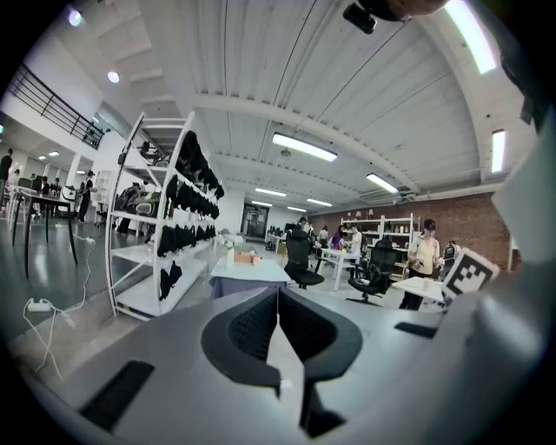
Query: I'd like the distance from the camera to the surface at (285, 176).
Result: Maybe 4.22 metres.
Query: Tell me the distance from the viewpoint to the surface at (354, 113).
Result: Roughly 1.48 metres from the viewpoint.
Query: camera to the surface at (187, 303) distance pls
Result: 1.35 metres or so.
Query: How far back from the lens is the surface at (221, 195)?
Result: About 2.76 metres from the camera.
Query: How long would a straight line from the surface at (285, 176) to the surface at (354, 113) be?
Result: 2.89 metres
Query: How far from the surface at (340, 210) is the surface at (296, 179)?
Result: Just about 2.56 metres.
